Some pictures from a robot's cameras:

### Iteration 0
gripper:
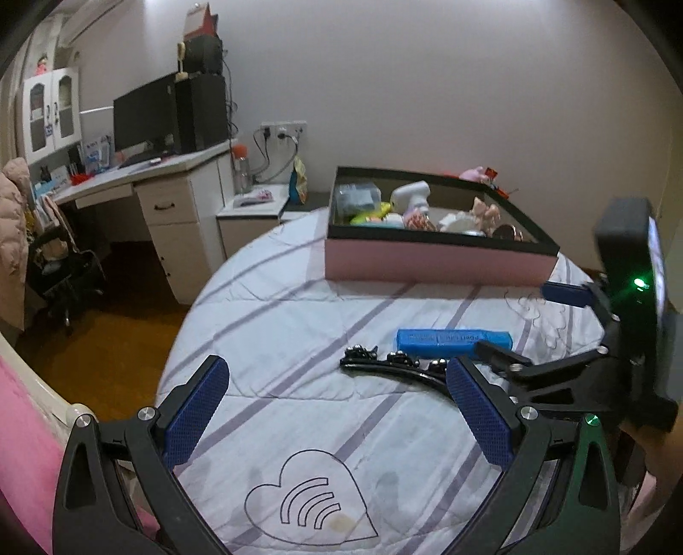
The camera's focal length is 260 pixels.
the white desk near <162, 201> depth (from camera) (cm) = 85.2
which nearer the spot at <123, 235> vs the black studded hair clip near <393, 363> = black studded hair clip near <393, 363>
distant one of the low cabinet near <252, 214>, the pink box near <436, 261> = low cabinet

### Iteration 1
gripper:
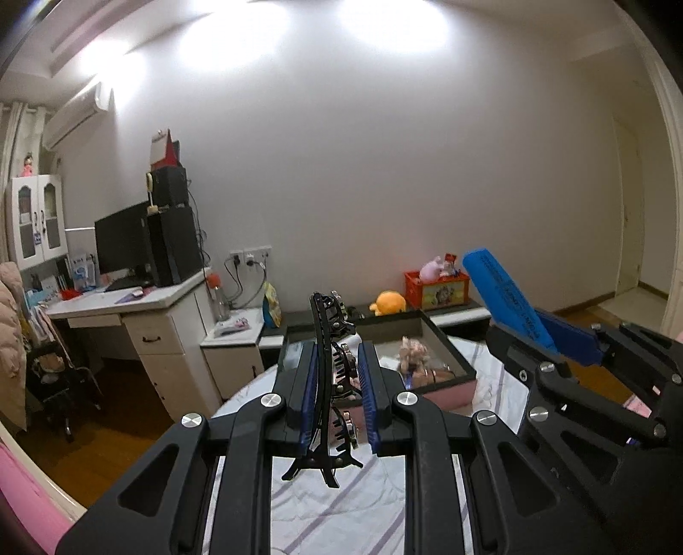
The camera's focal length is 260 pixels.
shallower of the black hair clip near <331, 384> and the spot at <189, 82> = black hair clip near <331, 384>
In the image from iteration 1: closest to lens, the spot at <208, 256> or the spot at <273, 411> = spot at <273, 411>
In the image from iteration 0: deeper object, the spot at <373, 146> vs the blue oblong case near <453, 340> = spot at <373, 146>
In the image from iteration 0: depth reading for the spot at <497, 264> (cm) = 23.9
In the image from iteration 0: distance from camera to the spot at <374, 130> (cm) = 114.1
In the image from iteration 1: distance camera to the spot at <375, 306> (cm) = 129.1
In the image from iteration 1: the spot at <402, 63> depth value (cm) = 110.7
